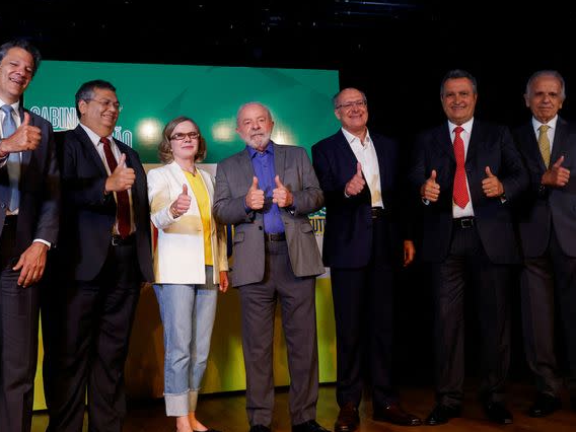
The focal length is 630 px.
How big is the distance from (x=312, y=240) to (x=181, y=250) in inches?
27.0

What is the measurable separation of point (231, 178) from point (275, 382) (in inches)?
84.2

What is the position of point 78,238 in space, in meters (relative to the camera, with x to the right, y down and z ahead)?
(-1.00, 0.11, 2.97)

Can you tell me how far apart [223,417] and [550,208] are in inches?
92.0

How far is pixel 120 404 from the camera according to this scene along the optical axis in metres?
3.13

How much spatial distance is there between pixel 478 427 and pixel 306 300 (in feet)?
3.62

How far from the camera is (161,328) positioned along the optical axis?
14.9 ft

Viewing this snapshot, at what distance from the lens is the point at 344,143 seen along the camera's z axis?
3.63 meters

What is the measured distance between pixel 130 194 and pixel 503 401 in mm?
2307

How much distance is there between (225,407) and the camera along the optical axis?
4.27 m

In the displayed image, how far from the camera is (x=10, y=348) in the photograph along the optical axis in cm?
260

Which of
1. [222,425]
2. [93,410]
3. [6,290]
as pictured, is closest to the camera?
[6,290]

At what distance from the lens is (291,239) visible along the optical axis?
3.26 metres

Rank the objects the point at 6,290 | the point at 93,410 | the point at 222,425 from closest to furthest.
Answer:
1. the point at 6,290
2. the point at 93,410
3. the point at 222,425

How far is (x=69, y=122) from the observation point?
4491 mm

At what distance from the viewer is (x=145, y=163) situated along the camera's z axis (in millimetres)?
4629

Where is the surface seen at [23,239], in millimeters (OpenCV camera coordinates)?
(-1119, 100, 2641)

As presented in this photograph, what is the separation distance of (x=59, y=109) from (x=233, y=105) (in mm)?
1280

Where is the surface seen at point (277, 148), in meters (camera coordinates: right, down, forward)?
(-0.06, -0.37, 3.46)

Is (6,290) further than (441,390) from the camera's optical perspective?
No

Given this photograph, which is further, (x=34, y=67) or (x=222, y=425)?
(x=222, y=425)

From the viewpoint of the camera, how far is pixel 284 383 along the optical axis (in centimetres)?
487

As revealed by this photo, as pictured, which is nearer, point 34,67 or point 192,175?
point 34,67
